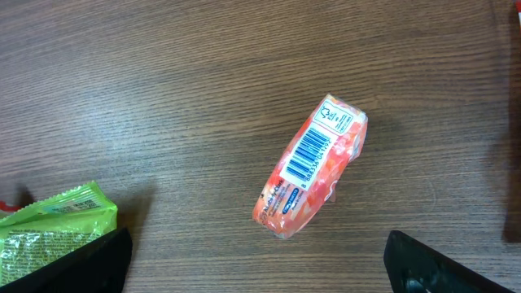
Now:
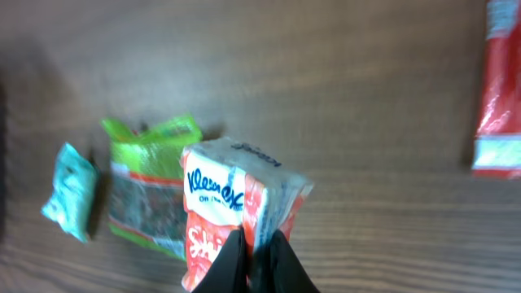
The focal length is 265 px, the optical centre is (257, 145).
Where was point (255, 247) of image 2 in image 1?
moved
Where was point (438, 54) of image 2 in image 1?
[456, 87]
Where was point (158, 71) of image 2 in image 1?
[46, 105]
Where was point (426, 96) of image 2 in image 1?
[447, 145]
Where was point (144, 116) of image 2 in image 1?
[23, 176]
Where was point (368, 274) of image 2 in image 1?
out of view
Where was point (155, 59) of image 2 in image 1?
[42, 87]
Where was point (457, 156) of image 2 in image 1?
[498, 229]
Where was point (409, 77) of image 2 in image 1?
[422, 119]
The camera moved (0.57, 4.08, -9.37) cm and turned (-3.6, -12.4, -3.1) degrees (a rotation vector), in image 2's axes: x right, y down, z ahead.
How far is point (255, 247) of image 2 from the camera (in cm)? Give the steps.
In image 1: it moved, so can't triangulate
Depth: about 8.4 cm
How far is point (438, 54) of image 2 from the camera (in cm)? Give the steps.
In image 1: (456, 87)
Lens distortion: small
With the camera's turn undone = (456, 87) rotated by (3.6, 12.4, 3.1) degrees = (575, 69)
Parallax in x = 575 - 438 = 137 px
Pixels from centre = 575 - 257 = 318 px
Depth = (focal length * move right - pixels from centre * move ahead) / parallax = (265 * 0.57 - 318 * (-9.37)) / 137 = (151.05 - (-2979.66)) / 137 = 3130.71 / 137 = 22.9 cm
